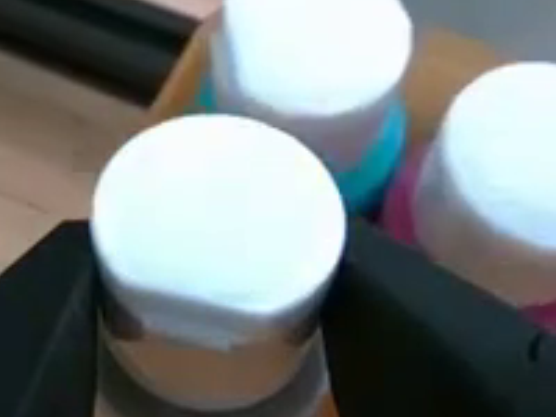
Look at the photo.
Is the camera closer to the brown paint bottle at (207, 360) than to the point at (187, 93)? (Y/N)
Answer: Y
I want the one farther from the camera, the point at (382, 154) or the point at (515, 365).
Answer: the point at (382, 154)
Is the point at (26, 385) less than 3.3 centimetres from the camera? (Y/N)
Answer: N
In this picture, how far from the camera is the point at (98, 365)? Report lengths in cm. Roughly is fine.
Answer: 11 centimetres
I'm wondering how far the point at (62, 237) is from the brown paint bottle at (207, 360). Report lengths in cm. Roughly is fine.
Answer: 2 centimetres
